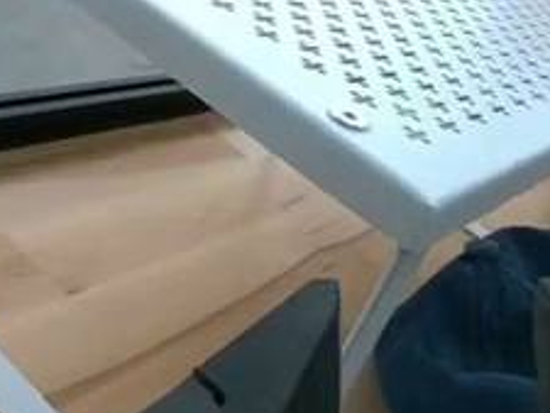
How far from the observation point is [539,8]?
34.4cm

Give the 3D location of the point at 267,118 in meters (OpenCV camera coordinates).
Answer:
(-0.001, -0.019, 0.171)

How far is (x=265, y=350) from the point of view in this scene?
83mm

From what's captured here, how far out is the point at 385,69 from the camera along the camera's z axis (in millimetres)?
205

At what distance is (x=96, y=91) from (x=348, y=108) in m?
0.284

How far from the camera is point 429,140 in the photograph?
0.175m

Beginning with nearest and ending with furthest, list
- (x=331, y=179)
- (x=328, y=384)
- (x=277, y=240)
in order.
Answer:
(x=328, y=384)
(x=331, y=179)
(x=277, y=240)

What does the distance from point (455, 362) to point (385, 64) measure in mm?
153

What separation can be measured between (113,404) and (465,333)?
14.3 cm

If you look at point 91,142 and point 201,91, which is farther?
point 91,142

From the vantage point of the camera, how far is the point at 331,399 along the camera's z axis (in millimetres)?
94

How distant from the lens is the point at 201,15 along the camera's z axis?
0.626 ft

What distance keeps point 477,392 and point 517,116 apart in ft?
0.411

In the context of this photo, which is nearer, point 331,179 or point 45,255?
point 331,179

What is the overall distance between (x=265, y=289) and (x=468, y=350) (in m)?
0.095

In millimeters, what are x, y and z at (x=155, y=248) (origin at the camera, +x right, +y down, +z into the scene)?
(-52, 18, 362)

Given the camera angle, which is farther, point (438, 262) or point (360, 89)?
point (438, 262)

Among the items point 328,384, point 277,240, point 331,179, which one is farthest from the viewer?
point 277,240

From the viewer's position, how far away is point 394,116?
181mm

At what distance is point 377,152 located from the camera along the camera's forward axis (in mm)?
161

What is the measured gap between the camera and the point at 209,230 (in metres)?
0.385

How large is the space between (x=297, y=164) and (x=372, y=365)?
191mm

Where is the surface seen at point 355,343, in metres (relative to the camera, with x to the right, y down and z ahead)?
(0.019, 0.031, 0.182)
